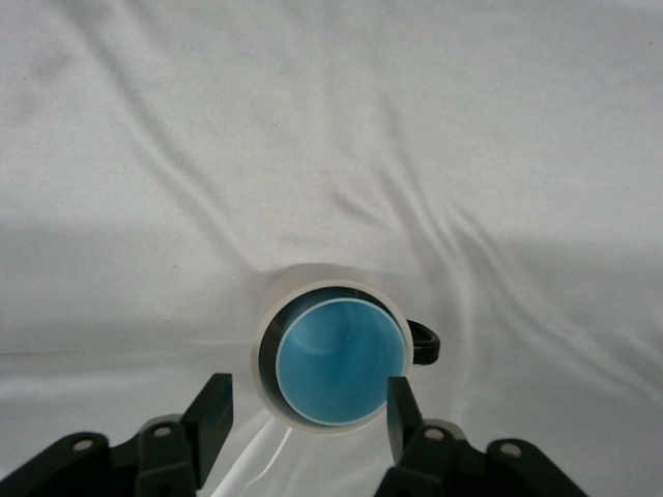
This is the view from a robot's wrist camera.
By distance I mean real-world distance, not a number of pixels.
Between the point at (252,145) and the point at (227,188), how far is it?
Roughly 3.6 cm.
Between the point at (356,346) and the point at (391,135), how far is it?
Roughly 16.0 cm.
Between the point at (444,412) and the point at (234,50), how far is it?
Roughly 33.2 cm.
